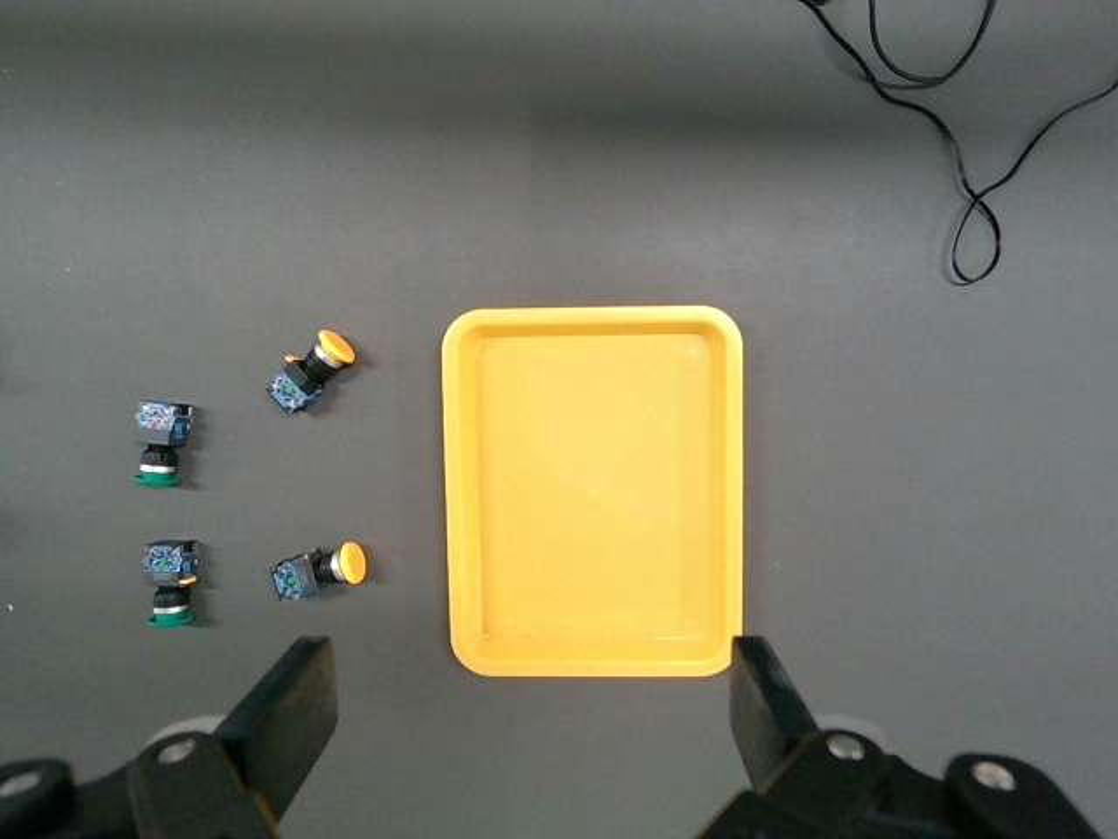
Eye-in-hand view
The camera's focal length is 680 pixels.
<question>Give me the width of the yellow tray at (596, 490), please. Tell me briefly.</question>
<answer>Just about 267 mm.</answer>
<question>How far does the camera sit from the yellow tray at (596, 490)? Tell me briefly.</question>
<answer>It's roughly 628 mm from the lens.</answer>
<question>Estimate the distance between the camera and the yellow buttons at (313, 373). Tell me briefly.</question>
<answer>It's 607 mm away.</answer>
